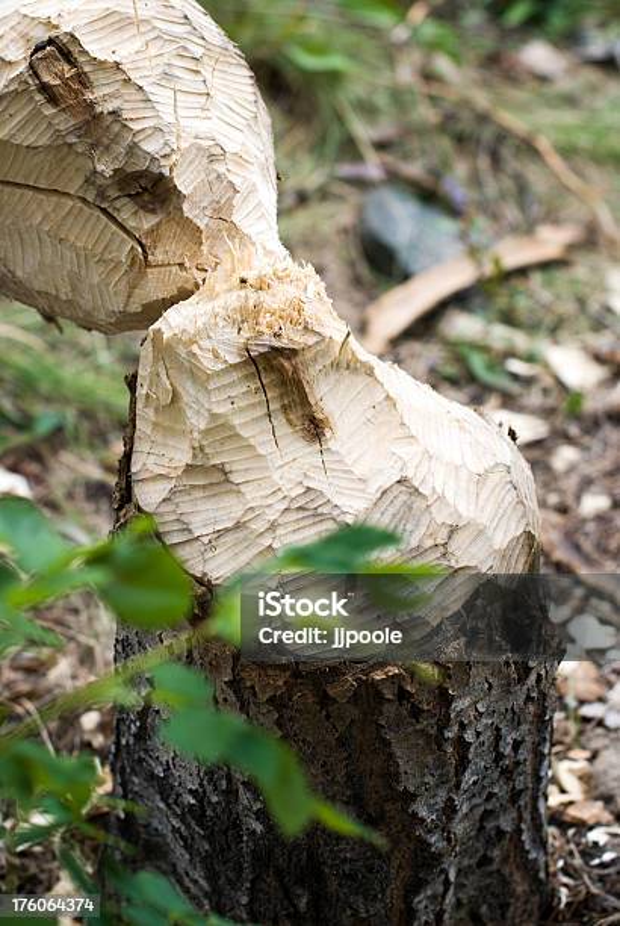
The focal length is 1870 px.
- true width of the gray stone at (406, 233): 0.10m.
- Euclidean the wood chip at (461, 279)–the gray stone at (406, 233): 0.09m.
